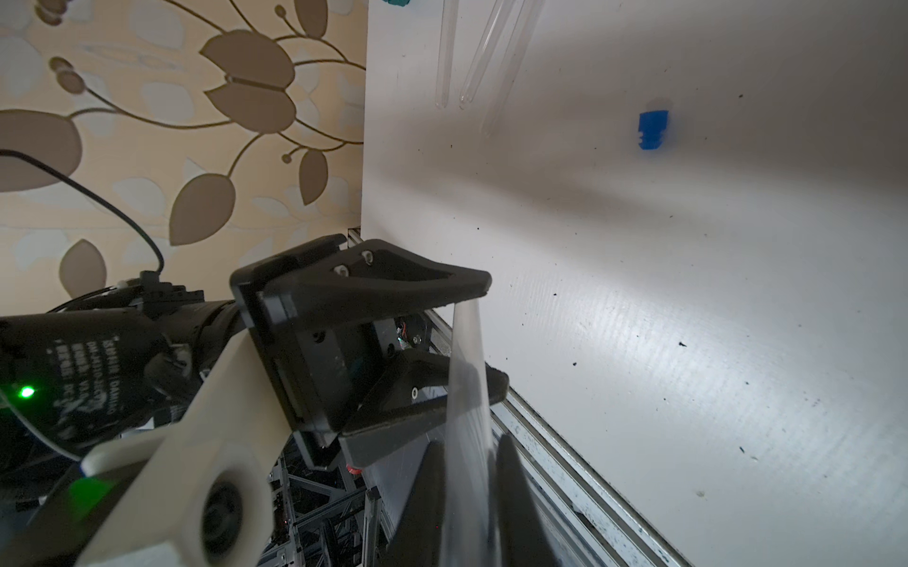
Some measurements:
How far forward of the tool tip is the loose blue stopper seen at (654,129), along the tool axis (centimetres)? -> 15.9 centimeters
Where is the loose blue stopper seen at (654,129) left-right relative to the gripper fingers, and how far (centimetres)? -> Right 12.1 centimeters
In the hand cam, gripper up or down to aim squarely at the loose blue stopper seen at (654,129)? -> Up
